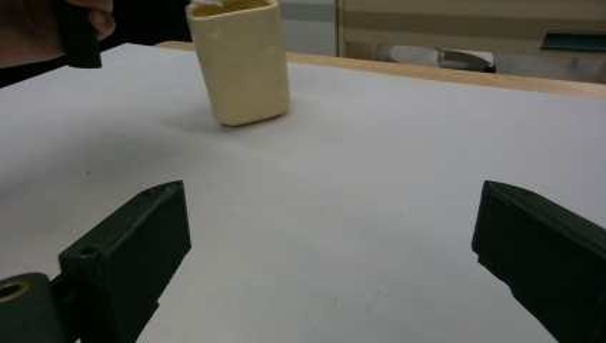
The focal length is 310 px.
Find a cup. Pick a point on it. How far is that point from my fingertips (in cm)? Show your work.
Where the fingertips would meet: pixel (327, 189), depth: about 11.2 cm
Cup: pixel (236, 25), depth: about 26.1 cm
Ahead = object depth - fingertip depth = 26.1 - 11.2 = 14.9 cm
Right of the fingertips: about -6.4 cm
Down from the fingertips: about -13.0 cm
Total distance = sqrt(ahead^2 + right^2 + down^2) = sqrt(14.9^2 + (-6.4)^2 + (-13.0)^2) = 20.8 cm
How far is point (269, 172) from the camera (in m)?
0.264
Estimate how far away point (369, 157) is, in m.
0.268
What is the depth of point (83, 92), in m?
0.443
